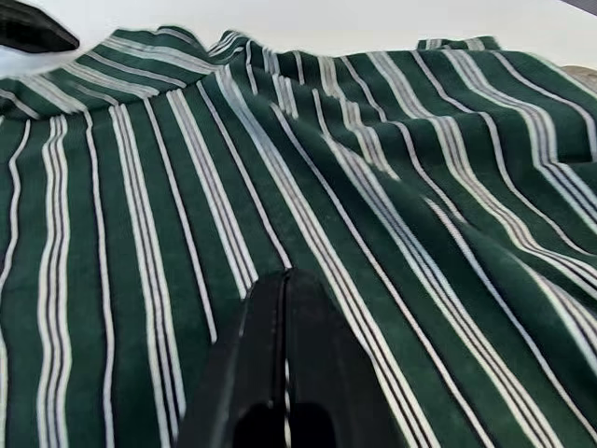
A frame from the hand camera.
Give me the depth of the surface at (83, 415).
That's 101 mm.
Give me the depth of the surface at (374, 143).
That's 166 mm.
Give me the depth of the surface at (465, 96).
That's 191 mm.
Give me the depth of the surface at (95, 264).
That's 130 mm.
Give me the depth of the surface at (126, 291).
That's 121 mm.
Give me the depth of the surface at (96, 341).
That's 112 mm.
